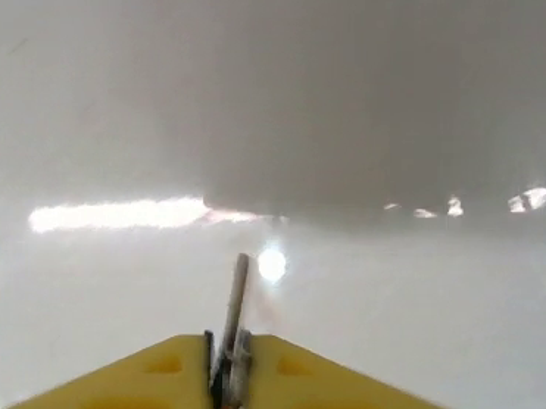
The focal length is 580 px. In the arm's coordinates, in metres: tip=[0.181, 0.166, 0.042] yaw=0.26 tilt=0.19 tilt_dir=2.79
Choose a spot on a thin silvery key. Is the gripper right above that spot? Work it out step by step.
Thin silvery key: pixel (237, 297)
Spot straight below the gripper: (254, 263)
Error right in the image: about -0.003 m
Error up in the image: about -0.008 m
Image right, in the arm's axes = (cos(yaw), sin(yaw)) = (cos(0.26), sin(0.26)) = (0.966, 0.257)
Image up, in the arm's axes = (-sin(yaw), cos(yaw)) = (-0.257, 0.966)
Move = error right * image right + error up * image up = -0.003 * (0.966, 0.257) + (-0.008) * (-0.257, 0.966) = (-0.001, -0.008) m
Target = tip + move = (0.181, 0.166) + (-0.001, -0.008) = (0.180, 0.158) m
Distance to move = sqrt((-0.001)^2 + (-0.008)^2) = 0.008 m
Lined up (within 0.02 m)? 0.008 < 0.02, so yes
